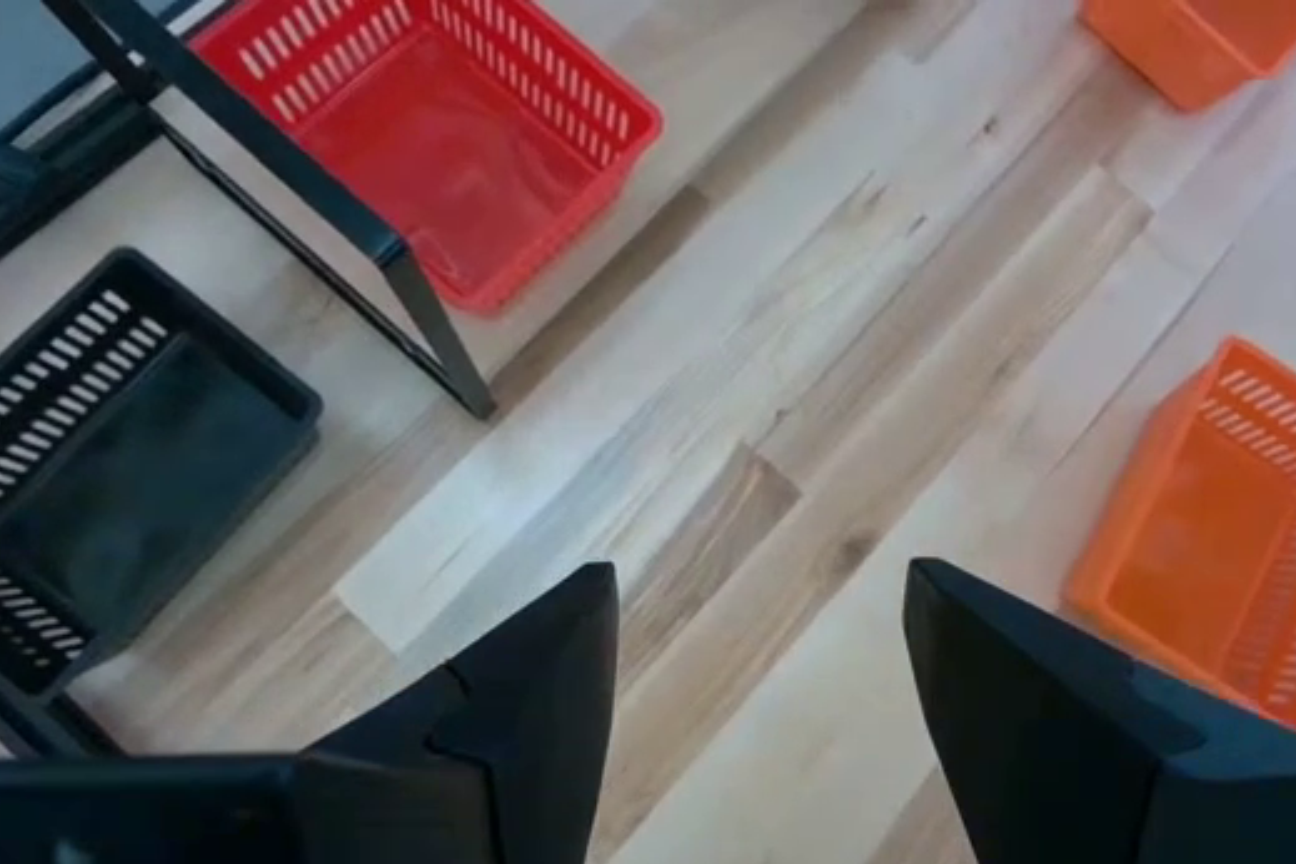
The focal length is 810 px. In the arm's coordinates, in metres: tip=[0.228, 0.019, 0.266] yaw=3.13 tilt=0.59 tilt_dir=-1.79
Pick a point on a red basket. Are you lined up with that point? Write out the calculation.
Red basket: at (443, 98)
Spot straight below the gripper: (629, 631)
Error right in the image ≈ -0.094 m
Error up in the image ≈ 0.240 m
Image right, in the arm's axes = (cos(yaw), sin(yaw)) = (cos(3.13), sin(3.13)) = (-1.000, 0.012)
Image up, in the arm's axes = (-sin(yaw), cos(yaw)) = (-0.012, -1.000)
Move = error right × image right + error up × image up = -0.094 × (-1.000, 0.012) + 0.240 × (-0.012, -1.000) = (0.091, -0.241) m
Target = tip + move = (0.228, 0.019) + (0.091, -0.241) = (0.319, -0.222) m
Distance to move = √(0.091² + (-0.241)²) = 0.258 m
Lined up (within 0.02 m)? 0.258 ≥ 0.02, so no
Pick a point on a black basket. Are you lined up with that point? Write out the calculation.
Black basket: at (88, 470)
Spot straight below the gripper: (629, 631)
Error right in the image ≈ -0.250 m
Error up in the image ≈ 0.070 m
Image right, in the arm's axes = (cos(yaw), sin(yaw)) = (cos(3.13), sin(3.13)) = (-1.000, 0.012)
Image up, in the arm's axes = (-sin(yaw), cos(yaw)) = (-0.012, -1.000)
Move = error right × image right + error up × image up = -0.250 × (-1.000, 0.012) + 0.070 × (-0.012, -1.000) = (0.249, -0.073) m
Target = tip + move = (0.228, 0.019) + (0.249, -0.073) = (0.477, -0.054) m
Distance to move = √(0.249² + (-0.073)²) = 0.259 m
Lined up (within 0.02 m)? 0.259 ≥ 0.02, so no
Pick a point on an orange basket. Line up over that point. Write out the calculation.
Orange basket: at (1232, 570)
Spot straight below the gripper: (629, 631)
Error right in the image ≈ 0.312 m
Error up in the image ≈ 0.031 m
Image right, in the arm's axes = (cos(yaw), sin(yaw)) = (cos(3.13), sin(3.13)) = (-1.000, 0.012)
Image up, in the arm's axes = (-sin(yaw), cos(yaw)) = (-0.012, -1.000)
Move = error right × image right + error up × image up = 0.312 × (-1.000, 0.012) + 0.031 × (-0.012, -1.000) = (-0.312, -0.027) m
Target = tip + move = (0.228, 0.019) + (-0.312, -0.027) = (-0.084, -0.008) m
Distance to move = √((-0.312)² + (-0.027)²) = 0.313 m
Lined up to begin with (within 0.02 m)? 0.313 ≥ 0.02, so no
